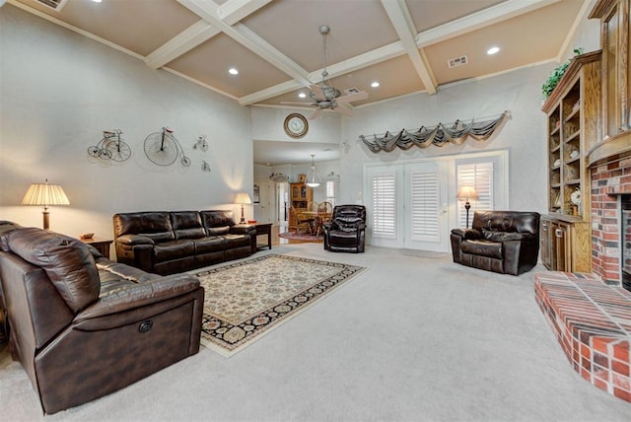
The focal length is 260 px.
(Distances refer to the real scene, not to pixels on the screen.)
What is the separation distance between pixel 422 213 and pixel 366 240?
1489 millimetres

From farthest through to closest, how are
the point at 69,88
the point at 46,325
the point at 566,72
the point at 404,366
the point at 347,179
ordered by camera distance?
the point at 347,179
the point at 69,88
the point at 566,72
the point at 404,366
the point at 46,325

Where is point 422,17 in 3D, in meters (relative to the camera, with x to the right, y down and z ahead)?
(1.38, -2.49, 3.34)

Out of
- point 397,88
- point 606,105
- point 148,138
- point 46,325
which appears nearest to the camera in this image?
point 46,325

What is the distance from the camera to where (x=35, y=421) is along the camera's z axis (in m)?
1.32

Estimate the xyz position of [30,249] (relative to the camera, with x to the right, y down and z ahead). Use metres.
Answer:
(-1.52, 0.21, 1.38)

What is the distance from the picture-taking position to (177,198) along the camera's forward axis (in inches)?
197

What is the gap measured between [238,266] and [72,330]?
2.94 meters

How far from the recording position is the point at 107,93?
402 cm

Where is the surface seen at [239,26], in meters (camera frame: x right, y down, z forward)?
(-1.03, -2.48, 3.49)

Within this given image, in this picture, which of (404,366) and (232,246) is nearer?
(404,366)

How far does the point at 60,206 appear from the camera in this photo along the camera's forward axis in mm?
3600

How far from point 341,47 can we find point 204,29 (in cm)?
198

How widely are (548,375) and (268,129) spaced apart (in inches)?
245

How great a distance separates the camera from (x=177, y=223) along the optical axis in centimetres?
465

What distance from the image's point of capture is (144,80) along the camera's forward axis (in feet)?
14.6

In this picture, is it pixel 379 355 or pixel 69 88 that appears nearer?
pixel 379 355

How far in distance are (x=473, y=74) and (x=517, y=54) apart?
2.39 feet

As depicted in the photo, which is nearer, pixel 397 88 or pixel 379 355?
pixel 379 355

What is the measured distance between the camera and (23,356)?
161cm

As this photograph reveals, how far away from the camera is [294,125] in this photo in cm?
652

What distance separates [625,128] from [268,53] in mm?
4141

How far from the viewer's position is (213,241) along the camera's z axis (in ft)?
14.4
